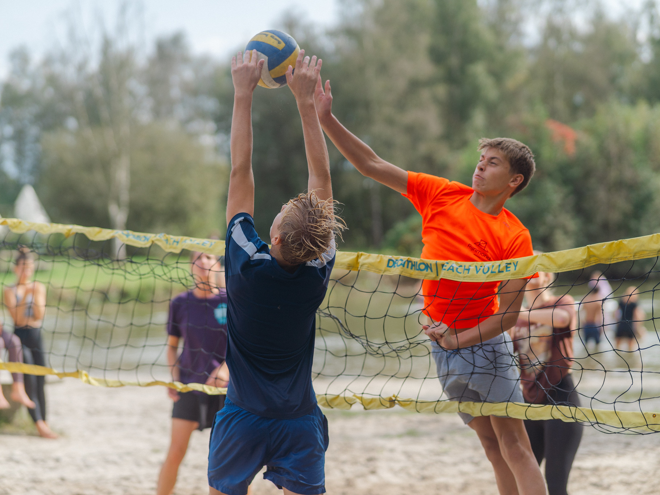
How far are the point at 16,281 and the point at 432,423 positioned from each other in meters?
4.77

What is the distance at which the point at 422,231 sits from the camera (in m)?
3.01

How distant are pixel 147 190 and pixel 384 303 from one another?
17514 mm

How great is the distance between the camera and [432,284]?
2.92 metres

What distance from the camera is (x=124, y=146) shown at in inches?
1224

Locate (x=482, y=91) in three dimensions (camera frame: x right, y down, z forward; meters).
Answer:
(8.36, -8.55, 31.38)

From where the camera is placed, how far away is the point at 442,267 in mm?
2829

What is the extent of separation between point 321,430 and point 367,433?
416cm

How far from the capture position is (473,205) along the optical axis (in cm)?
284

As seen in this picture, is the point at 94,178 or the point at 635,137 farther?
the point at 94,178

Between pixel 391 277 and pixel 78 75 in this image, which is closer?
pixel 391 277

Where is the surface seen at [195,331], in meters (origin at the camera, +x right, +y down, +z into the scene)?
(-0.97, 0.60, 4.11)

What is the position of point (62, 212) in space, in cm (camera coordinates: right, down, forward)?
(-1469, -194, 3144)

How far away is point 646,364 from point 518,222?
804 cm

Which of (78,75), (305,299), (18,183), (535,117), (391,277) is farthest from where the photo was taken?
(18,183)

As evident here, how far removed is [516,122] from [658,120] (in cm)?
624

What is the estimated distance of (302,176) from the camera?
3102 cm

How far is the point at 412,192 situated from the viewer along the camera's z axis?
2.94 m

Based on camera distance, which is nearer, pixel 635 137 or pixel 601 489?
pixel 601 489

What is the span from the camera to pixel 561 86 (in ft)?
110

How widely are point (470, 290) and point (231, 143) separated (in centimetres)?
138

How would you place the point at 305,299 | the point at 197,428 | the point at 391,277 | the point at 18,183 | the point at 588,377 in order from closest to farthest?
the point at 305,299 < the point at 197,428 < the point at 588,377 < the point at 391,277 < the point at 18,183

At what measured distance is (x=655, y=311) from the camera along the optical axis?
47.6ft
